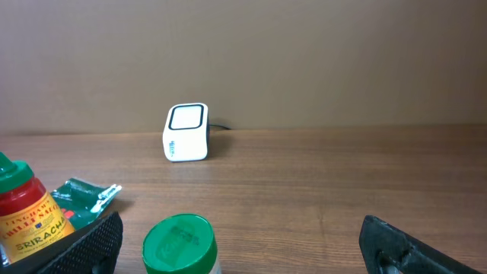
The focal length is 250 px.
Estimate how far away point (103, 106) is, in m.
0.660
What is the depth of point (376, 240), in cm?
8.4
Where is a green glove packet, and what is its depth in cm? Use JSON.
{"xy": [84, 199], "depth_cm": 39.3}
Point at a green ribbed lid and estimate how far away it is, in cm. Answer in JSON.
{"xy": [179, 250], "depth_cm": 21.1}
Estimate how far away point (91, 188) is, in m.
0.410
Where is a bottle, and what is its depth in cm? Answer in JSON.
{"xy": [34, 224], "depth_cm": 22.7}
